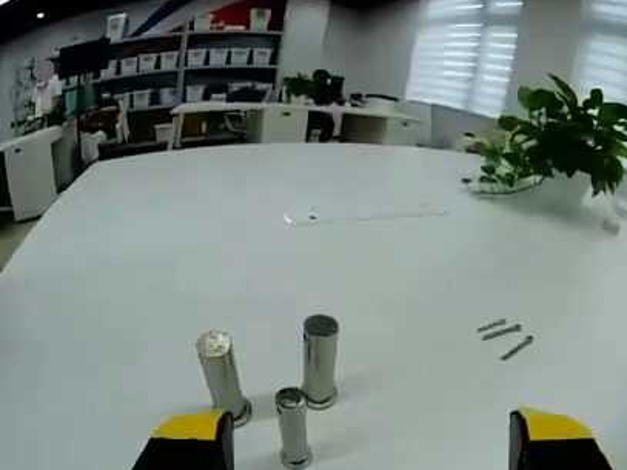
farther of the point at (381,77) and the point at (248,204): point at (381,77)
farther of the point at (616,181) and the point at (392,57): point at (392,57)
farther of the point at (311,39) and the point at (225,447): point at (311,39)
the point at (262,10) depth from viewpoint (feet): 13.4
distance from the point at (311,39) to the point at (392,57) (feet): 4.5
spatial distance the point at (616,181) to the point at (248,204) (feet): 3.0
